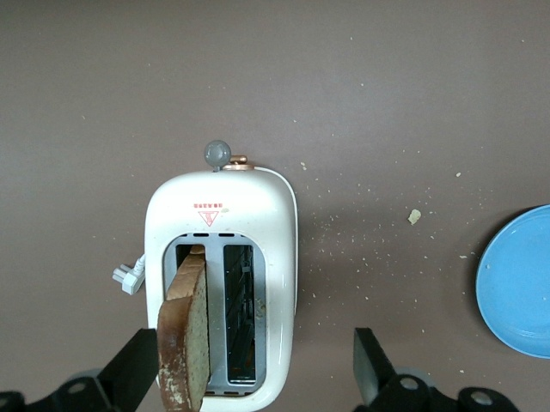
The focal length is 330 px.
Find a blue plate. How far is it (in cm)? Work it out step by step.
Pixel: (512, 285)
Edges: (513, 221), (513, 348)
Apparent size = 348 − 221 = 127 px
Physical size ≈ 16.6 cm
Distance from the camera = focal length × physical size / apparent size = 330 × 16.6 / 127 = 43.1 cm
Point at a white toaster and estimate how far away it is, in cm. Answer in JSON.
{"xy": [235, 209], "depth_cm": 27.6}
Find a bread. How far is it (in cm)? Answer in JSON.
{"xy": [182, 328], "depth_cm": 22.3}
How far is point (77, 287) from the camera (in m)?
0.469
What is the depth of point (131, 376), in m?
0.123
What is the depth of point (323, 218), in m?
0.436
